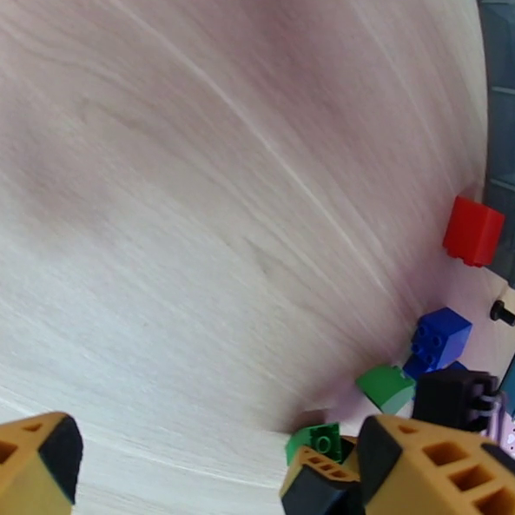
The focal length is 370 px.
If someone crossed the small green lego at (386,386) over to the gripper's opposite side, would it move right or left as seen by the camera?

Left

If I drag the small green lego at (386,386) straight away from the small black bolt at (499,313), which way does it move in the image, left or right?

Left

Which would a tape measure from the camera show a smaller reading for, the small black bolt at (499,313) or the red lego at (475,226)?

The red lego

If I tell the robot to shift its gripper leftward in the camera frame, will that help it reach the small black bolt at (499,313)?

No

